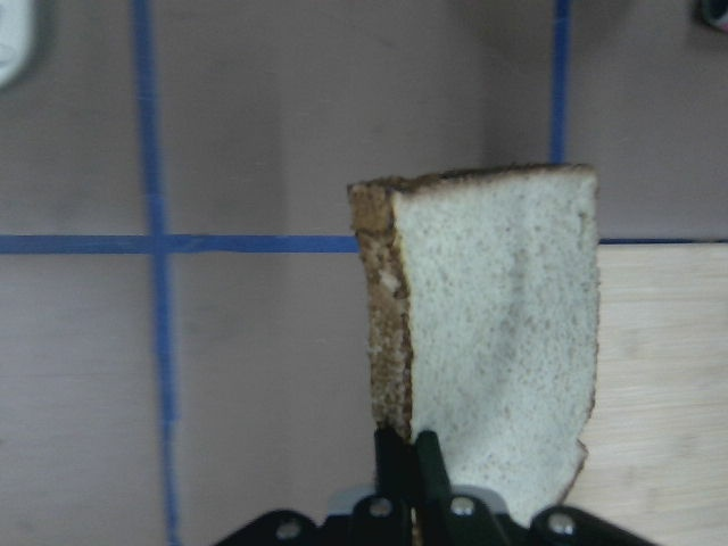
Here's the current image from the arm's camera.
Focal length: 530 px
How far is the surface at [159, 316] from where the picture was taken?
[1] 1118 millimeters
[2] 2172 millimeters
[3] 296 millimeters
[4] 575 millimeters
3
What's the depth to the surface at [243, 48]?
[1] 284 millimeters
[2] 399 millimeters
1
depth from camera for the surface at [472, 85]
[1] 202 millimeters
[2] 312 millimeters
2
